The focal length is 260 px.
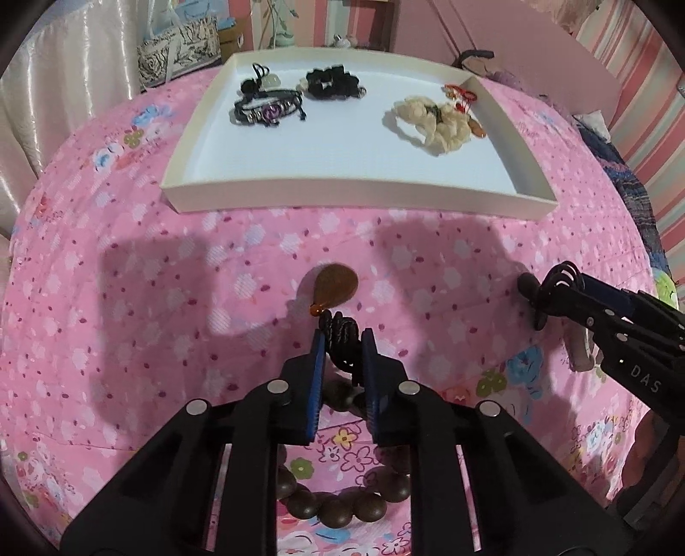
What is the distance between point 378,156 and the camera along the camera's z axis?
0.686 feet

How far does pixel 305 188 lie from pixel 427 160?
0.400ft

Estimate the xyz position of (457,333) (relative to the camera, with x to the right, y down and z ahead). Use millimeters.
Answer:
(75, 39, 157)

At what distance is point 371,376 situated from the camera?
0.293ft

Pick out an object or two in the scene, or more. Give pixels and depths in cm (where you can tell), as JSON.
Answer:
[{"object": "brown teardrop pendant", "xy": [336, 287], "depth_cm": 15.5}, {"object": "bead strand", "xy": [343, 503]}]

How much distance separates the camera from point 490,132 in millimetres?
248

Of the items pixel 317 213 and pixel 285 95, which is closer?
pixel 317 213

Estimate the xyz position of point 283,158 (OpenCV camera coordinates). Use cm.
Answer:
(-4.8, -9.4, 19.8)

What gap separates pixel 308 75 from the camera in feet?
0.779

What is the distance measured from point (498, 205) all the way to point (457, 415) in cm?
17.9

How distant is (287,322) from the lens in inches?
5.97

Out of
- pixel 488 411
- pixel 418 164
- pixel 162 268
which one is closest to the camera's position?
pixel 488 411

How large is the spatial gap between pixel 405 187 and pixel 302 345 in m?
0.119

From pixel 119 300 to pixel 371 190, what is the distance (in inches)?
7.77

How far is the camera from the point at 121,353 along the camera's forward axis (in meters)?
0.127

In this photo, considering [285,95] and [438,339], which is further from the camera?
[285,95]

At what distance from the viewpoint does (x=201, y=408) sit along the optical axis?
0.209 feet

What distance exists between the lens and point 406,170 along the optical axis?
0.677ft
